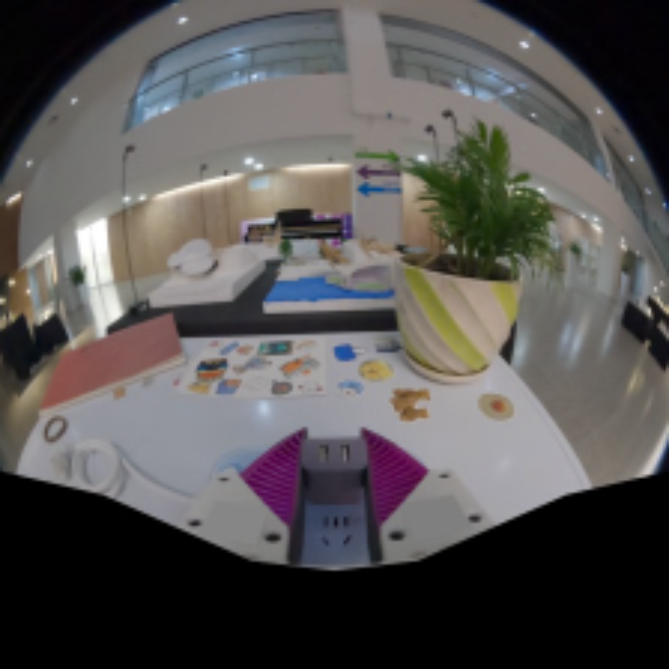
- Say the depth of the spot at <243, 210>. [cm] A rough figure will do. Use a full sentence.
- From the viewpoint of this photo, the spot at <243, 210> is 474 centimetres away.
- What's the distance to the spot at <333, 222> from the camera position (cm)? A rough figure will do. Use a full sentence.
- The camera is separated from the spot at <333, 222> by 359 centimetres.
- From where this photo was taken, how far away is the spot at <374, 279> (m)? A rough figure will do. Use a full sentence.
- The distance from the camera to the spot at <374, 279> is 0.68 metres.
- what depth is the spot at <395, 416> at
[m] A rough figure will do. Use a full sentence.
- Measured from the camera, the spot at <395, 416> is 0.28 metres away.
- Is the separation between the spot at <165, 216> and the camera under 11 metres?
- yes
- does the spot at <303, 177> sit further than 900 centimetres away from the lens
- no
